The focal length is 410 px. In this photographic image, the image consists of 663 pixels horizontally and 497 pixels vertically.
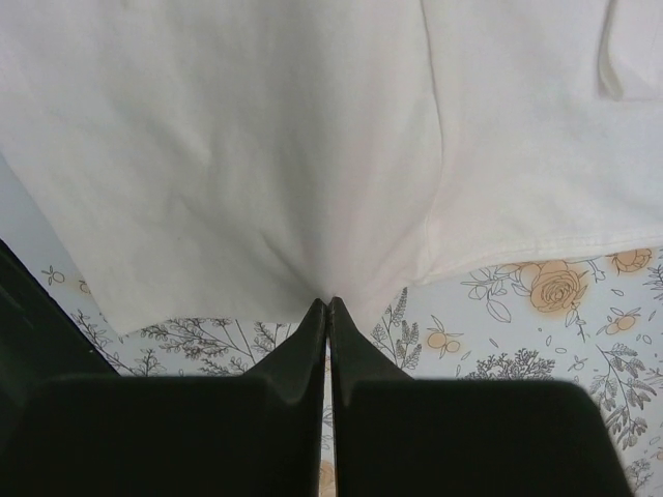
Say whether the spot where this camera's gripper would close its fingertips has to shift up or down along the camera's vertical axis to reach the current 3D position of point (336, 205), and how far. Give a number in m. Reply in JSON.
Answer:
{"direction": "up", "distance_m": 0.039}

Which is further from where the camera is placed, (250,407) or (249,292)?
(249,292)

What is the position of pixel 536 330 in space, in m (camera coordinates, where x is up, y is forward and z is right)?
(-0.043, 0.226, 0.114)

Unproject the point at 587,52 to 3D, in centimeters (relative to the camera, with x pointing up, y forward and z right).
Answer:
(7.7, 15.5, 9.9)

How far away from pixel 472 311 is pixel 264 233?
11.8 cm

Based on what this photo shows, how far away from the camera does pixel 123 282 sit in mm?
196

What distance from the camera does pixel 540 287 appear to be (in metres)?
0.211

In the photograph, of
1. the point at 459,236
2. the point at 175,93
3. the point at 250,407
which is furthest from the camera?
the point at 459,236

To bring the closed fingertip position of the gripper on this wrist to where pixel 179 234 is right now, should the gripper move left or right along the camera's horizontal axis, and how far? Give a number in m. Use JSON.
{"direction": "left", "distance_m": 0.068}

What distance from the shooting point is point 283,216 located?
0.572ft

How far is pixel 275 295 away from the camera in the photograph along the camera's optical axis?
0.646ft

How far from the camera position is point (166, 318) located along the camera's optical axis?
0.209m

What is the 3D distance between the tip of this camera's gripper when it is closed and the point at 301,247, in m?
0.037

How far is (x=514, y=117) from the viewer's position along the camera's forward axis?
0.552 ft

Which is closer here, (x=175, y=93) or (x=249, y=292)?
(x=175, y=93)

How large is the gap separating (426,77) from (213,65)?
8.1cm

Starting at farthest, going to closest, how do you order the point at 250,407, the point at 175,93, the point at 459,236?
the point at 459,236 → the point at 175,93 → the point at 250,407

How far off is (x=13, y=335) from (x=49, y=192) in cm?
9.2

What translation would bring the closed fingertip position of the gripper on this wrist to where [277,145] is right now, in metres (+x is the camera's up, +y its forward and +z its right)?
(0.063, 0.015, -0.021)

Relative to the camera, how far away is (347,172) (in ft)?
0.533

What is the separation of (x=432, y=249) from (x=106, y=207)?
0.488 feet

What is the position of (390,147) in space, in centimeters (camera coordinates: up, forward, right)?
(4.2, 16.3, 2.3)

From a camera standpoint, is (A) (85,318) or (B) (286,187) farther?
(A) (85,318)

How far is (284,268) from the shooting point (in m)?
0.185

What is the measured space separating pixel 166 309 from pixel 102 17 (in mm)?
129

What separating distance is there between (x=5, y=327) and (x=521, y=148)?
267 mm

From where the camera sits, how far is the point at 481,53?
15.5 cm
